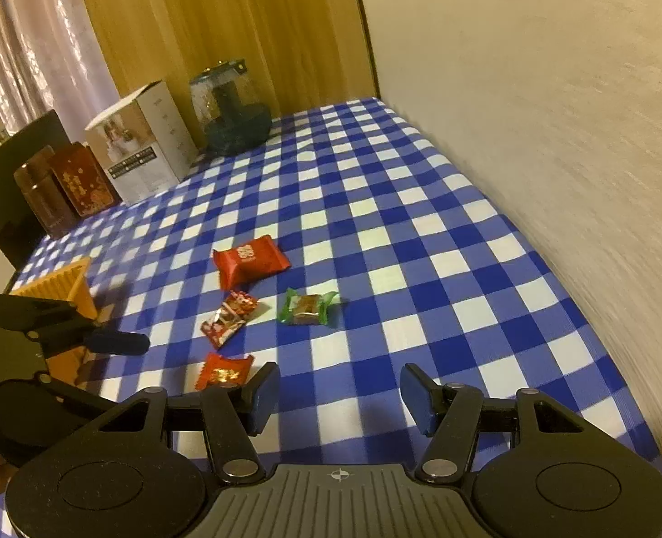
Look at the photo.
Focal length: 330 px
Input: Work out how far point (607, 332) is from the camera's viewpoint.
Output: Around 17.9 cm.
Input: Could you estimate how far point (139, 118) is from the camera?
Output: Around 45.2 cm.
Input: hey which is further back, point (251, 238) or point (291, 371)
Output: Point (251, 238).
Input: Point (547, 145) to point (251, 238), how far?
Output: Around 30.3 cm.
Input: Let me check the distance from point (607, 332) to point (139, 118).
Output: Around 64.6 cm.
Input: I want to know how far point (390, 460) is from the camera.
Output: Around 17.2 cm.
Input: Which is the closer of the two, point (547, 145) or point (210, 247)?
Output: Point (547, 145).
